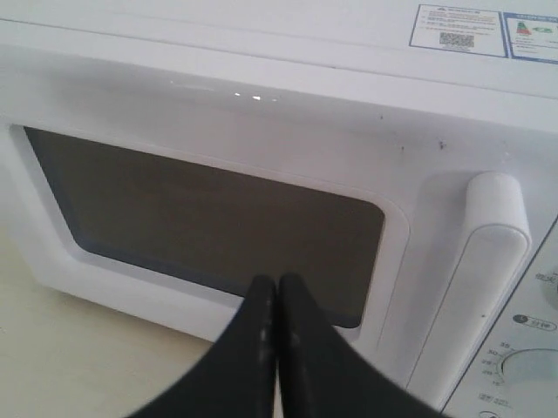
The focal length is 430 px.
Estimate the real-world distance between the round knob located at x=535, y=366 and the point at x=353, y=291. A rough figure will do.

about 10 centimetres

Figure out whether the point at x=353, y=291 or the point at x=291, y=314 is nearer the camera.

the point at x=291, y=314

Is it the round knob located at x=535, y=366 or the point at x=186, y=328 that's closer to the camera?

the round knob located at x=535, y=366

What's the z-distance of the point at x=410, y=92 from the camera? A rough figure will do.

about 18 centimetres

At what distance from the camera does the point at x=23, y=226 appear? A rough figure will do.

about 32 centimetres

